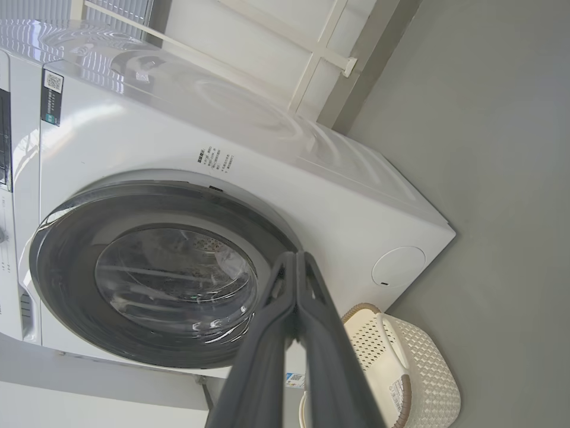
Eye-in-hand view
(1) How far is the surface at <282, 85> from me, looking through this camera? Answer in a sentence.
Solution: The surface at <282, 85> sits about 100.8 cm away.
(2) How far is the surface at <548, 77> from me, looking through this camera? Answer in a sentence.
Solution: The surface at <548, 77> sits about 46.0 cm away.
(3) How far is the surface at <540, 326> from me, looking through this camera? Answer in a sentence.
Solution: The surface at <540, 326> sits about 37.6 cm away.
